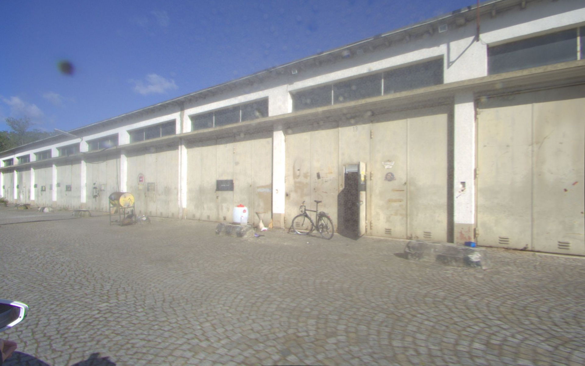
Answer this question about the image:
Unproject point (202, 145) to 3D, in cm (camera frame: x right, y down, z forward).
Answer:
(-421, -194, 1385)

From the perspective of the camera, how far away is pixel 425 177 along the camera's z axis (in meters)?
8.17

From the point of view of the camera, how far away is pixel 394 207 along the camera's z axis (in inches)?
340

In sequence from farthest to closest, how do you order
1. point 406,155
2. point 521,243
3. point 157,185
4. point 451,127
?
point 157,185 → point 406,155 → point 451,127 → point 521,243

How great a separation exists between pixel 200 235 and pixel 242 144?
448 centimetres

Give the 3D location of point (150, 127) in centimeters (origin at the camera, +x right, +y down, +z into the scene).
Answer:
(-799, -326, 1676)

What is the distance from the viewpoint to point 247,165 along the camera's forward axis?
12.1 meters

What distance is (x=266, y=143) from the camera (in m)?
11.5

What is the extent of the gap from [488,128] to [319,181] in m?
4.94

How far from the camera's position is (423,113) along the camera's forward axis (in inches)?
324

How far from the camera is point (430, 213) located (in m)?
8.09

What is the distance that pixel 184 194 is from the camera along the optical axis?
14462 mm

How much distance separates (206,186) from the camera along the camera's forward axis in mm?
13616

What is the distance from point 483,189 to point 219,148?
993cm

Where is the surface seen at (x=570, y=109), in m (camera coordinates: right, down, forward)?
(6.00, -1.65, 6.47)

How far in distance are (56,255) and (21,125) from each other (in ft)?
252

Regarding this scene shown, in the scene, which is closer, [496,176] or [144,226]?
[496,176]

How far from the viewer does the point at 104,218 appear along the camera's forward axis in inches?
598

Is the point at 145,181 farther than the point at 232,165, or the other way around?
the point at 145,181

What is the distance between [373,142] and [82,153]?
68.8 feet

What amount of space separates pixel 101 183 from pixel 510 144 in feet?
73.4

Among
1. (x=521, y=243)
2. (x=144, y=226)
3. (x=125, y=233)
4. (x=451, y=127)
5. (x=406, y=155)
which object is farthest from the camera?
(x=144, y=226)

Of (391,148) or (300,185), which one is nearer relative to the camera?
(391,148)
